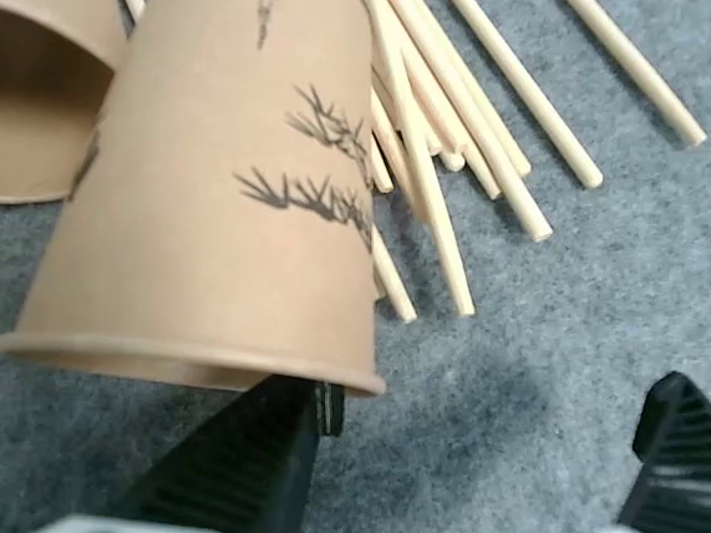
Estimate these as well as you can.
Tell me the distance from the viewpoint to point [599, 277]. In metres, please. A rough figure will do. 0.15
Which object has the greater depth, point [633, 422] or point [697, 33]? point [697, 33]
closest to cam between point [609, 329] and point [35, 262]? point [609, 329]
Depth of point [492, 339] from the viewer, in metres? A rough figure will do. 0.15
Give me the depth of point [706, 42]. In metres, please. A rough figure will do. 0.16
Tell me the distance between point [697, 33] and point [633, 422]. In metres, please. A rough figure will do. 0.12
